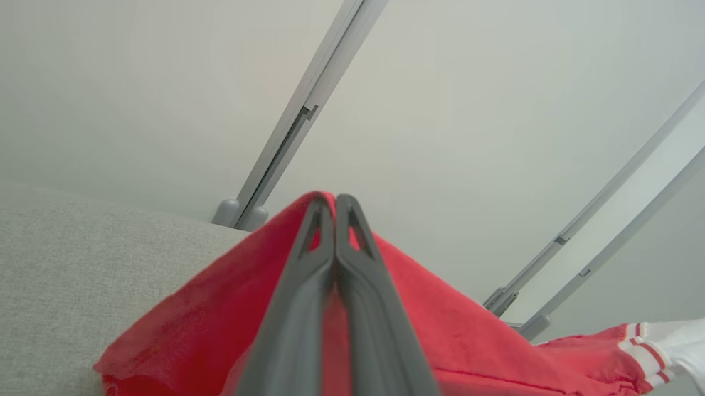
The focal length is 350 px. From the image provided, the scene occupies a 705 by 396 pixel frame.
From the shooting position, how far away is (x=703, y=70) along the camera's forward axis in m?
1.027

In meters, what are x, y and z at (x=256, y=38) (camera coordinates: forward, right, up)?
(0.566, -0.160, 0.267)

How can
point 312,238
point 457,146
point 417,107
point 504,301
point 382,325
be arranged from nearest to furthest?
1. point 382,325
2. point 312,238
3. point 417,107
4. point 457,146
5. point 504,301

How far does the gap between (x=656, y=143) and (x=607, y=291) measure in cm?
55.6

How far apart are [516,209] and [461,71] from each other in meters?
0.541

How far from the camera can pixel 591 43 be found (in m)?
0.817

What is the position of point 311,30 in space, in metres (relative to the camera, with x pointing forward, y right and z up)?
(0.589, -0.071, 0.290)

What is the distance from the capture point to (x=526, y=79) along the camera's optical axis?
2.667 feet

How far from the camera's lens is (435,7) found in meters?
0.640

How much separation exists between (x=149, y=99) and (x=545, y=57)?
2.725 feet

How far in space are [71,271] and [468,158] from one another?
32.62 inches

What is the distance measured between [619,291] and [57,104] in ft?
5.588

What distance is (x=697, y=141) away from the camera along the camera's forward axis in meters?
1.092

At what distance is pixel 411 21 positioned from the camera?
64.0 cm

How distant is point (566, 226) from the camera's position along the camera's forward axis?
4.118 ft

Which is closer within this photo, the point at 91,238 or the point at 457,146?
the point at 91,238

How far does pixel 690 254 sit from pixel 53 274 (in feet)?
5.393

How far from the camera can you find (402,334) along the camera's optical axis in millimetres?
64

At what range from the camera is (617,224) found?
1220 millimetres

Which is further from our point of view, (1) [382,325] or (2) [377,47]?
(2) [377,47]

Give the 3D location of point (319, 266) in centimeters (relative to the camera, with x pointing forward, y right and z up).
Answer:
(7.7, -0.7, -1.5)

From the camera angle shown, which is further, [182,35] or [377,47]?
[377,47]

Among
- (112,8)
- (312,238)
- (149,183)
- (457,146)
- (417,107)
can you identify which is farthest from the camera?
(457,146)
